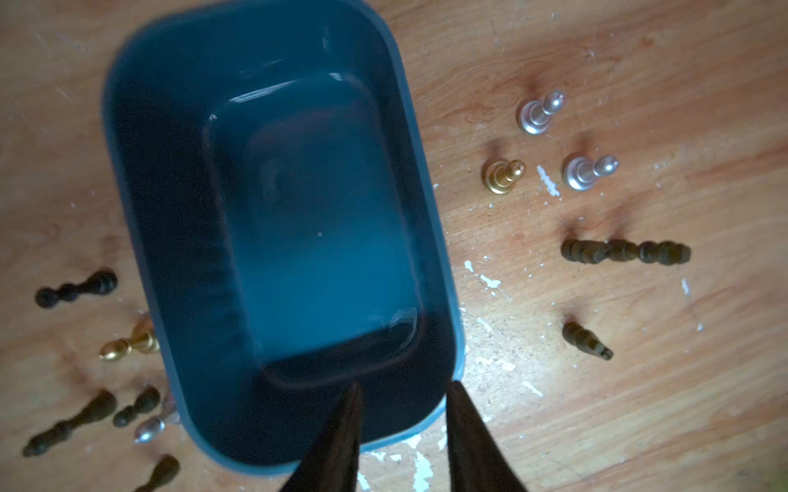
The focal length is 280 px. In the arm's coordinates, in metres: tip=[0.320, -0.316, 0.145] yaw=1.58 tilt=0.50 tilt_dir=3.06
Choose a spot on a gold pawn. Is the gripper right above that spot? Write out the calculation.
Gold pawn: at (143, 342)
Going straight down, the gripper lands at: (391, 309)
Error right in the picture ≈ -0.194 m
Error up in the picture ≈ -0.022 m
Picture right, in the arm's axes = (cos(yaw), sin(yaw)) = (cos(1.58), sin(1.58)) = (-0.009, 1.000)
Picture up, in the arm's axes = (-sin(yaw), cos(yaw)) = (-1.000, -0.009)
Move = error right * picture right + error up * picture up = -0.194 * (-0.009, 1.000) + (-0.022) * (-1.000, -0.009) = (0.024, -0.194) m
Goal = tip + move = (0.320, -0.316) + (0.024, -0.194) = (0.344, -0.510) m
Distance to move = sqrt(0.024^2 + (-0.194)^2) = 0.195 m
Lined up (within 0.02 m)? 0.195 >= 0.02, so no
